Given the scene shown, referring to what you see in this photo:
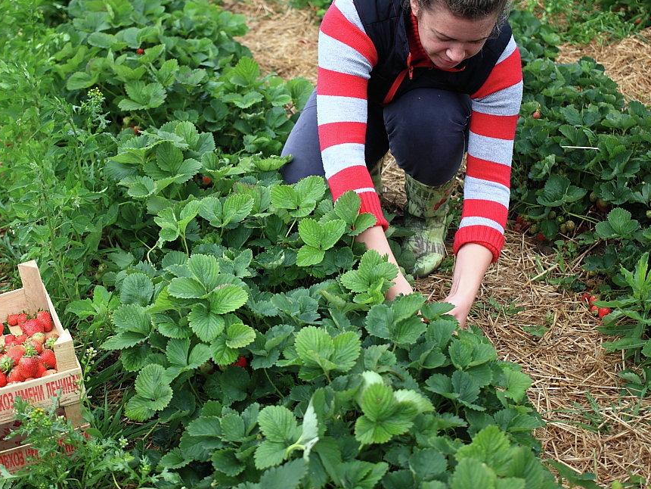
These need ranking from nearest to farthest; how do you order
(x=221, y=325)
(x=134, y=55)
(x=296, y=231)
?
(x=221, y=325)
(x=296, y=231)
(x=134, y=55)

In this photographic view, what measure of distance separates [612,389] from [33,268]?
2.11 m

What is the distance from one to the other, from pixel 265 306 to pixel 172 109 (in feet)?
4.98

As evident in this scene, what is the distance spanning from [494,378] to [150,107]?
2002 millimetres

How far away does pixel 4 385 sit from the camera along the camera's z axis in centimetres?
241

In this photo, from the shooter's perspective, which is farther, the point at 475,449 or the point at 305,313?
the point at 305,313

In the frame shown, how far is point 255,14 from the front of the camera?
542 cm

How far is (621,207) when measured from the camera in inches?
136

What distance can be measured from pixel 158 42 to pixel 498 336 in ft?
7.23

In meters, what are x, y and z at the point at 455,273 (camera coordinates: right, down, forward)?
(0.47, 0.10, 2.92)

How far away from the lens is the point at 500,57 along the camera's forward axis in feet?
9.72

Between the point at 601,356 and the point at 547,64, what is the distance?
1.58 m

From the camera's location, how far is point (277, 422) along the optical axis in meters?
2.11

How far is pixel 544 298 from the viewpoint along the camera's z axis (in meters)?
3.36

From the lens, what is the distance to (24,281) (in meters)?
2.72

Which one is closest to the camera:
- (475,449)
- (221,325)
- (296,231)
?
(475,449)

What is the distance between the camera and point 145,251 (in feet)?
9.90

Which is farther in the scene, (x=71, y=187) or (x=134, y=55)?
(x=134, y=55)

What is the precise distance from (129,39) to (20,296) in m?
1.59

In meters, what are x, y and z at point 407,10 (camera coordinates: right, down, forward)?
(0.29, -0.84, 2.85)

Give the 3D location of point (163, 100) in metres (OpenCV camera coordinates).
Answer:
(-0.71, -0.63, 3.44)

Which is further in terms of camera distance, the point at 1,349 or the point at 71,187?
the point at 71,187

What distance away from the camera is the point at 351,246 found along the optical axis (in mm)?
2813
